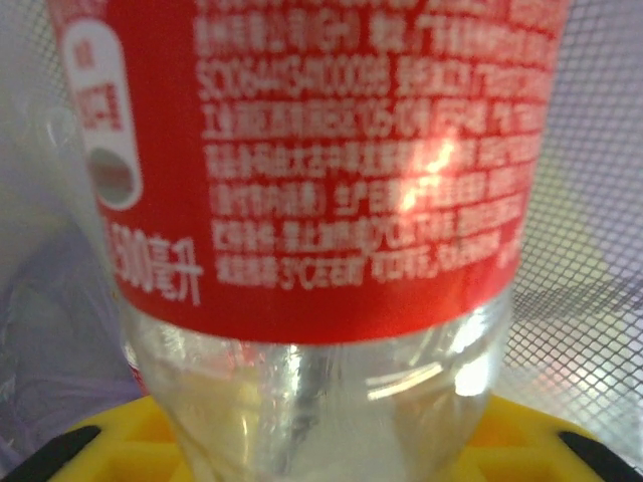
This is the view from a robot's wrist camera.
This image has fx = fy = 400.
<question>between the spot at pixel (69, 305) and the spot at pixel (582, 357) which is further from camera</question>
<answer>spot at pixel (582, 357)</answer>
